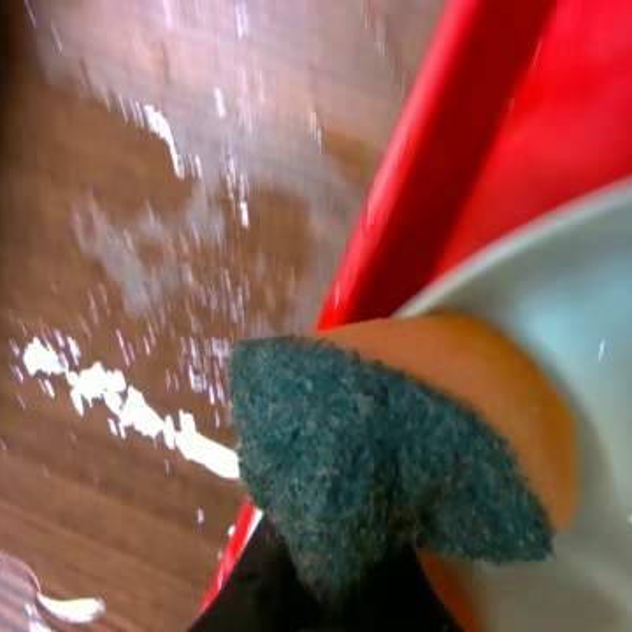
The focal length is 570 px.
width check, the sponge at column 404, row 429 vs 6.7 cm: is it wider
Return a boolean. false
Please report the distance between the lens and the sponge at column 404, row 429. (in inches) 3.0
